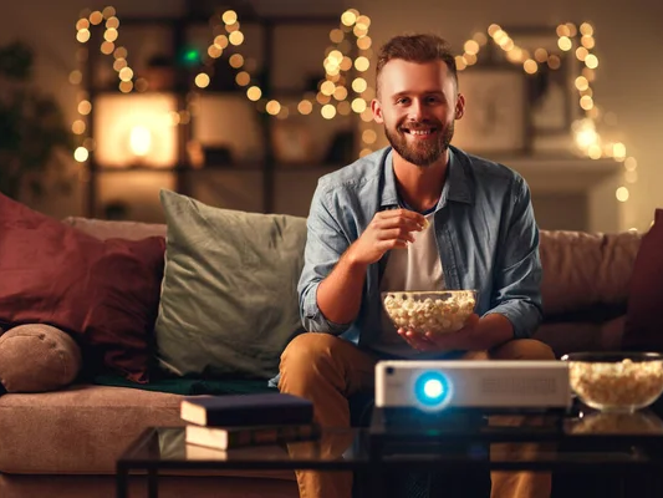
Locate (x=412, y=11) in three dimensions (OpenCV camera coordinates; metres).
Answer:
(0.47, -1.39, 6.70)

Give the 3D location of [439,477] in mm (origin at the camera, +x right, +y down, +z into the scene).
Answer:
(244, 514, 2578)

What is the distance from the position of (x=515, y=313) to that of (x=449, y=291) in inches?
15.8

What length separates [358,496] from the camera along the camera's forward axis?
93.4 inches

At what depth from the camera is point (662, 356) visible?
1.97 m

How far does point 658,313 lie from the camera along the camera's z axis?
9.68 ft

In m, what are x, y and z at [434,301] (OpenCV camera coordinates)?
(0.19, 0.10, 2.16)

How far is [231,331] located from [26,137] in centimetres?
388

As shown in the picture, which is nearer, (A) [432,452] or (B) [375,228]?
(A) [432,452]

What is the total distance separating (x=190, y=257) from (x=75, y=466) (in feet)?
2.26

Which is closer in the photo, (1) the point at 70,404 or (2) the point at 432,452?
(2) the point at 432,452

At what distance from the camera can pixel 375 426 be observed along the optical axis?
1.85 meters

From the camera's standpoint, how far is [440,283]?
2.63 metres

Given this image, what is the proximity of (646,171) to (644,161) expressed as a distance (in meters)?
0.06

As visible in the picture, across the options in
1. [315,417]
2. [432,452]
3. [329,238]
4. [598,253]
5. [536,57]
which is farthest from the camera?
[536,57]

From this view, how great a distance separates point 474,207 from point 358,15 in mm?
4116

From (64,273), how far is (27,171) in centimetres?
360

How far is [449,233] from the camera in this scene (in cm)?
269

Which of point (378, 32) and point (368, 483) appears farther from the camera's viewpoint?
point (378, 32)

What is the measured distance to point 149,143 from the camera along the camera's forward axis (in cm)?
662

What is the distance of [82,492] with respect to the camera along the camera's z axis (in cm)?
270

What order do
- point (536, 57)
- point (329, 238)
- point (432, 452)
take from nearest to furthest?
point (432, 452) < point (329, 238) < point (536, 57)

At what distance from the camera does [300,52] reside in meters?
6.70
